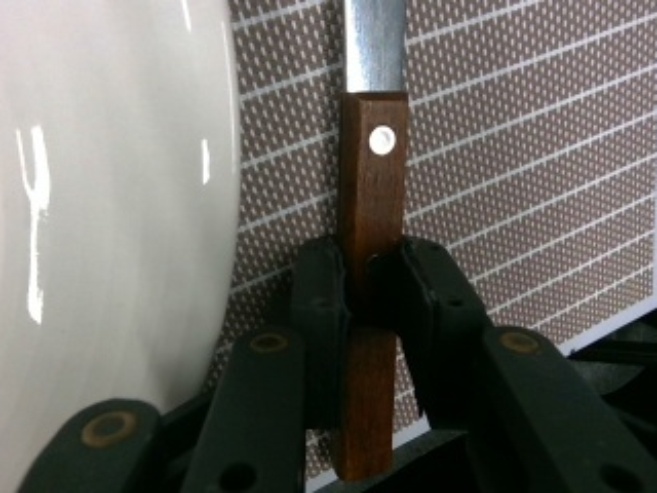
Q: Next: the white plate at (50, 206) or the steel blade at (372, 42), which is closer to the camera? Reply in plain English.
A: Comparing the white plate at (50, 206) and the steel blade at (372, 42), the smaller distance from the camera belongs to the white plate.
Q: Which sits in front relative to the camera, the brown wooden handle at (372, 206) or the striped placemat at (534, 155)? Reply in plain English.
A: Between the striped placemat at (534, 155) and the brown wooden handle at (372, 206), the nearer to the camera turns out to be the brown wooden handle.
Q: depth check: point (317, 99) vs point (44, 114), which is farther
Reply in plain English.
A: Measured from the camera, the farther of point (317, 99) and point (44, 114) is point (317, 99).
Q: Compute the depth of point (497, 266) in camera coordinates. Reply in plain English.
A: Point (497, 266) lies at roughly 12.3 cm from the camera.
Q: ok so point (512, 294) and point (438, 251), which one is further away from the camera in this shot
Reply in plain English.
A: As for point (512, 294) and point (438, 251), the farther away is point (512, 294).
